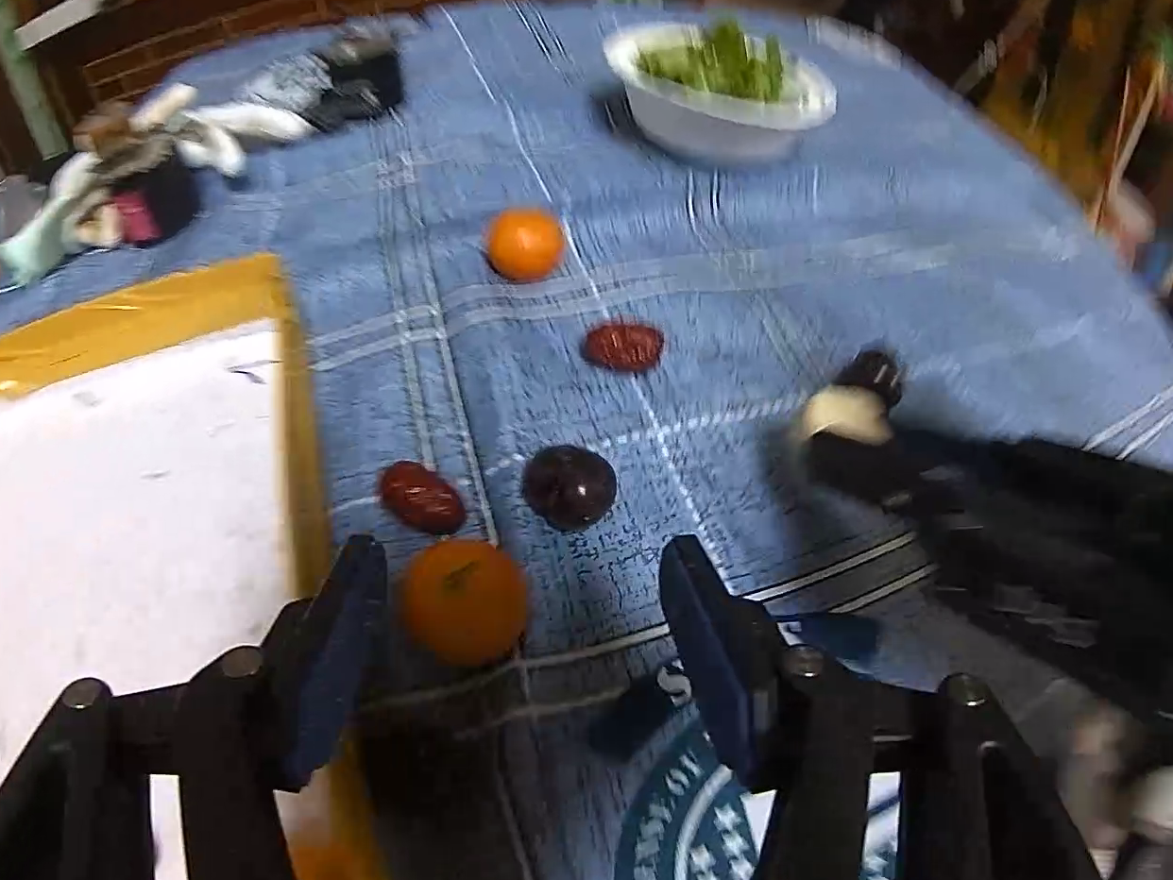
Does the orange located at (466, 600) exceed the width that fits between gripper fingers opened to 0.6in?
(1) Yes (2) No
1
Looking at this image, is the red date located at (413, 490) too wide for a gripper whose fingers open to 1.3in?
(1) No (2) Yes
1
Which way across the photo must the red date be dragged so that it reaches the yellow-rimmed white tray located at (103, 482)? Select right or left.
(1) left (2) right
1
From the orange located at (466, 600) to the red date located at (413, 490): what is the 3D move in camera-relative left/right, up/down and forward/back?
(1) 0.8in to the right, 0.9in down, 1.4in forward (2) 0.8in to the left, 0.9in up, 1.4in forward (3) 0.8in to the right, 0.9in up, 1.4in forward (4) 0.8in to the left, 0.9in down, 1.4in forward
2
